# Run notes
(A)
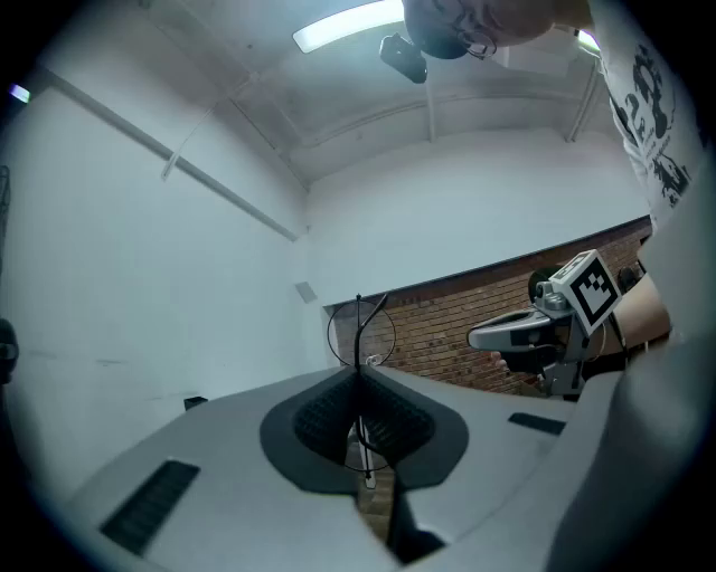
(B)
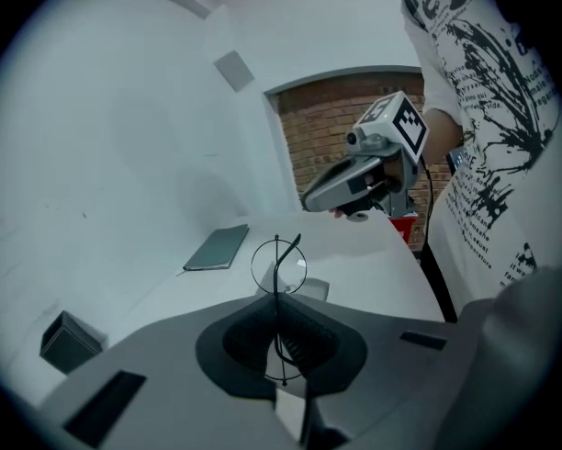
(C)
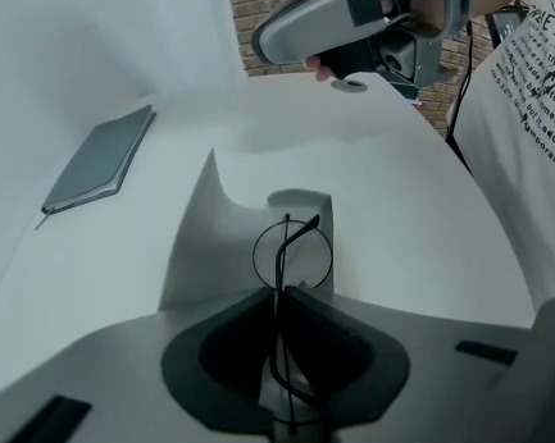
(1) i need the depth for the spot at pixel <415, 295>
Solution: About 0.4 ft.
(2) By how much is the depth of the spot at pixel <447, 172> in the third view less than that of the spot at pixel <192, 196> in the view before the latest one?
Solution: 0.9 ft.
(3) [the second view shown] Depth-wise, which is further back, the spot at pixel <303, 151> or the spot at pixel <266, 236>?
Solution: The spot at pixel <303, 151>.
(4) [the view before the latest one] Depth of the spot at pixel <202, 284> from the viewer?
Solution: About 1.0 ft.
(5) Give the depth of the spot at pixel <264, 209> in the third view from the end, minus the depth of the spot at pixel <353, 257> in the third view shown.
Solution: 3.8 ft.
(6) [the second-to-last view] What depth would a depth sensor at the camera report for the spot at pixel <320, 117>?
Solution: About 2.6 ft.
